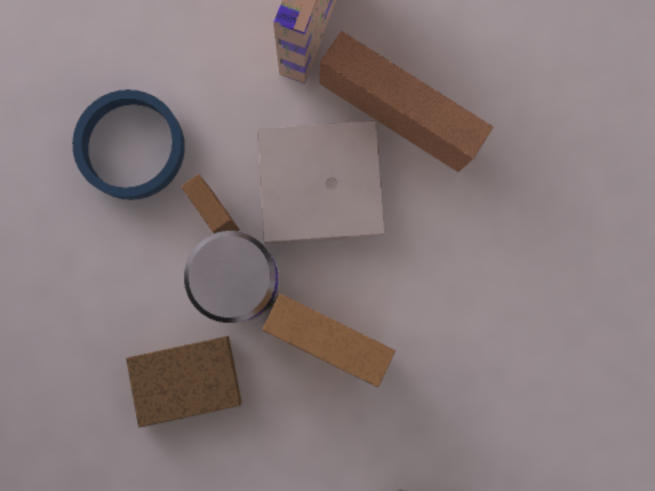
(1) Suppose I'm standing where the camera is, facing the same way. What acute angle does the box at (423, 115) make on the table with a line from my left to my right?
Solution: 33°
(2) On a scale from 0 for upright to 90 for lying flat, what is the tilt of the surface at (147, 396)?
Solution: 90°
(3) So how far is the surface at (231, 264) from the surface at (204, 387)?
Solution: 141 mm
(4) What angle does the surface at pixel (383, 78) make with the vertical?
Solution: 90°
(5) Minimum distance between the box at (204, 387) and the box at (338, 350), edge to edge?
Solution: 35 mm
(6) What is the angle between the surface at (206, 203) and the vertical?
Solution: 90°
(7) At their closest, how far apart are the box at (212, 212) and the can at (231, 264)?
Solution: 4 mm
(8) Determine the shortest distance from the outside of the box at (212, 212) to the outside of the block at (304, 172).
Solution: 21 mm
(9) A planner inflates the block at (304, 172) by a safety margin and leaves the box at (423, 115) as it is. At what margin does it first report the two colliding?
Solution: 5 mm
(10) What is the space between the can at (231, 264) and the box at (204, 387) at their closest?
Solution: 14 mm
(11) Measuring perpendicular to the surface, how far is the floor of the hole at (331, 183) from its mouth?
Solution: 3 mm
